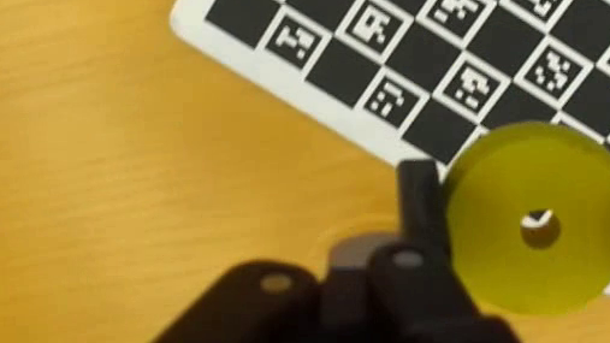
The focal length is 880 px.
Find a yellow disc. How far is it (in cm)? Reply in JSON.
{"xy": [542, 171], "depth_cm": 16.1}
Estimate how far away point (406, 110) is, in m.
0.310
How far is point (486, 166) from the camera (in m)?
0.162
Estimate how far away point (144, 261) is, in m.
0.361
